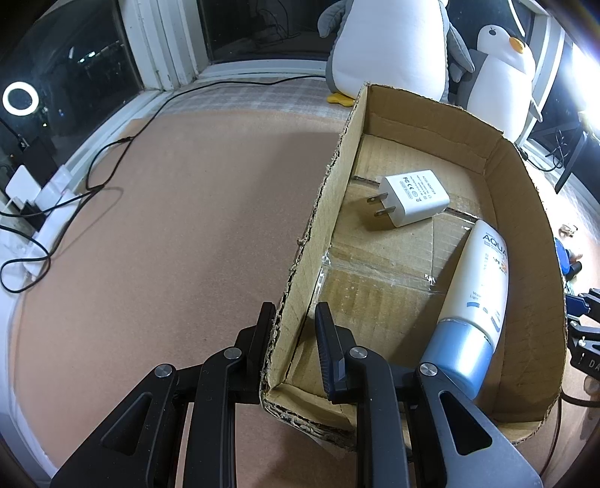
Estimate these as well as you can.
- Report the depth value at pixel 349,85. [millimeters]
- 243 mm.
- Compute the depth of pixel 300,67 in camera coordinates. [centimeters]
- 32.6 cm.
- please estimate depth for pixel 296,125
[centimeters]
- 23.9 cm.
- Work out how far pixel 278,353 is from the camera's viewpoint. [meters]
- 0.084 m.
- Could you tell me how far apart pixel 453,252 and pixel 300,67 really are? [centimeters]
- 39.7 cm.
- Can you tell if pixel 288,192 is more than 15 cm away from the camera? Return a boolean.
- True
